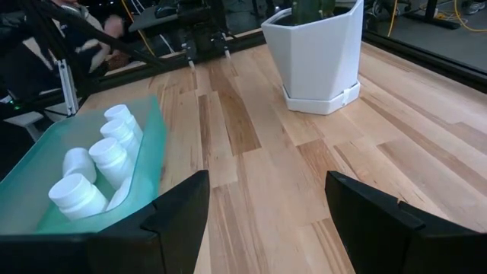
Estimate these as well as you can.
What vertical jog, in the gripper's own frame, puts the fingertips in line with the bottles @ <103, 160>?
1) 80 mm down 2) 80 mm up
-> 1
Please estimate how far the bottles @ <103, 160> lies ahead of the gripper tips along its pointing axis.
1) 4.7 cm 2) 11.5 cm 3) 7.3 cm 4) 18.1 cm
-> 4
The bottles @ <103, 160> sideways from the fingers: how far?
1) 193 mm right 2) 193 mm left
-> 2
